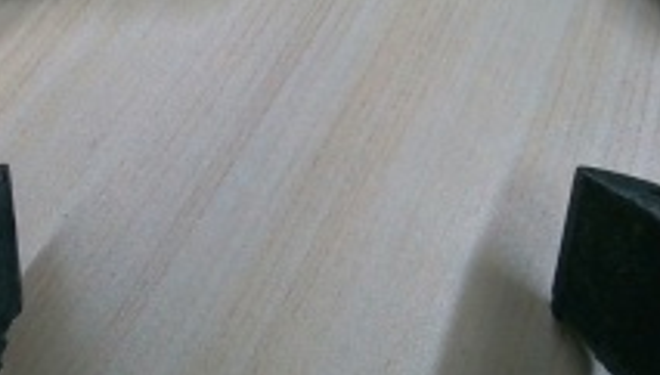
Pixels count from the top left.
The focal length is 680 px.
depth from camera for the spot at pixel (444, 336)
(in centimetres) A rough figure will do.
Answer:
11 centimetres.
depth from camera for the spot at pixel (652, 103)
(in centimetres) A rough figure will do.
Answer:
13 centimetres.
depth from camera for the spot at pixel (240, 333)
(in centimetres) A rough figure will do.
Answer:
10 centimetres.
